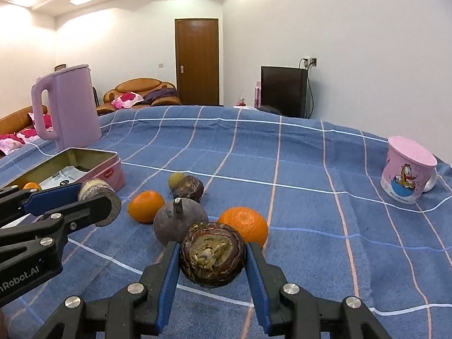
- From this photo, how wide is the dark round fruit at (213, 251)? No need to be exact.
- about 3 centimetres
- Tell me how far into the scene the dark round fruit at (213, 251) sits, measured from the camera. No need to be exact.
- about 10 centimetres
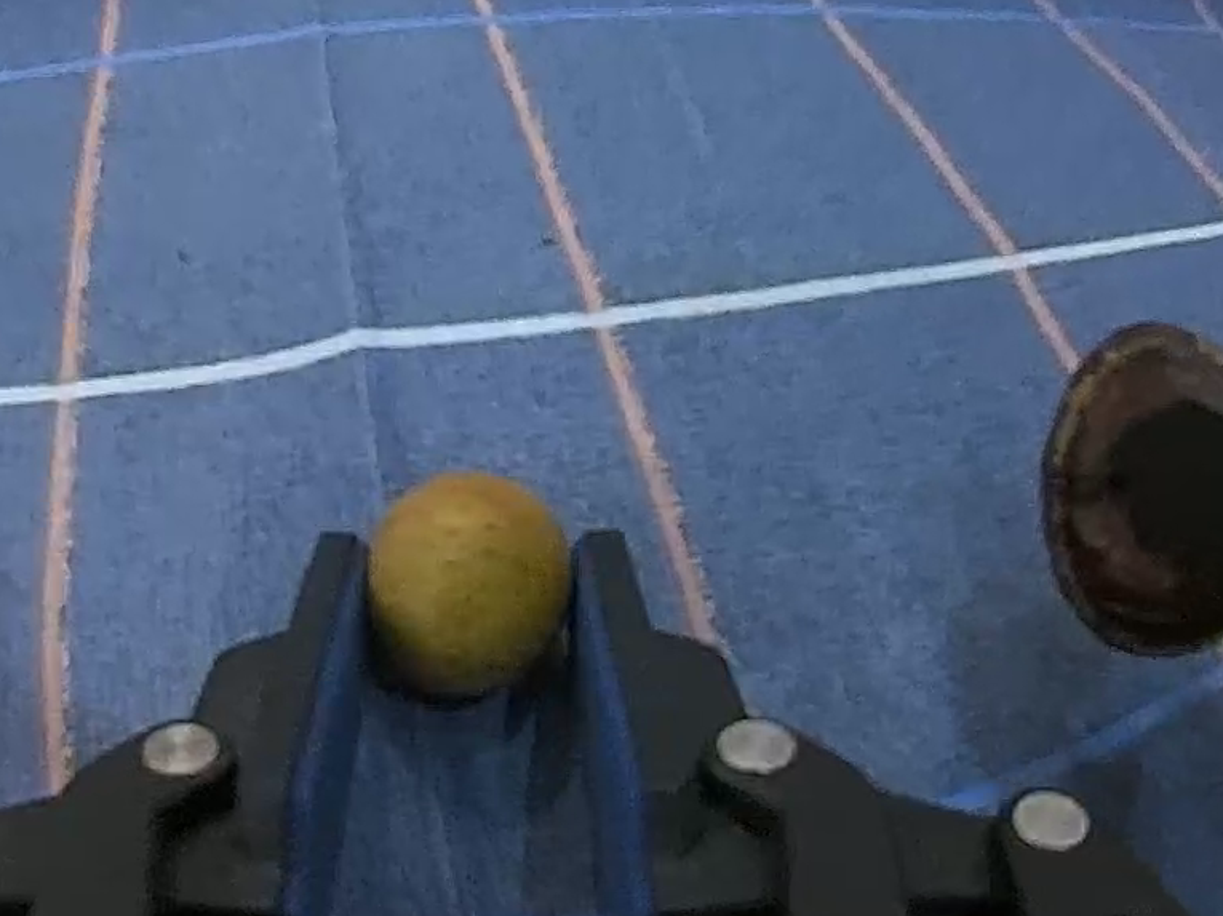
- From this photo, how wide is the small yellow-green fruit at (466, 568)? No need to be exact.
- about 2 centimetres
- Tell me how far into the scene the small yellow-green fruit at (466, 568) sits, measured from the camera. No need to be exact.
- about 11 centimetres
